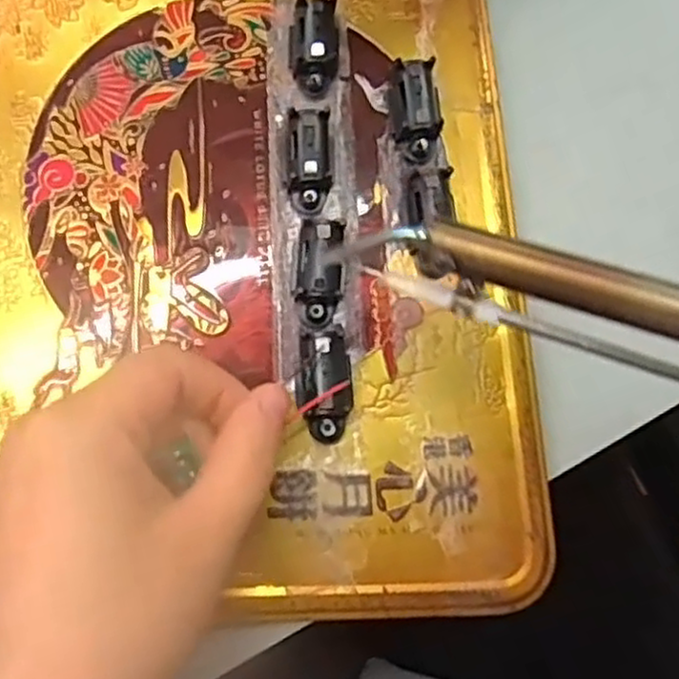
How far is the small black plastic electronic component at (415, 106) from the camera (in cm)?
25.5
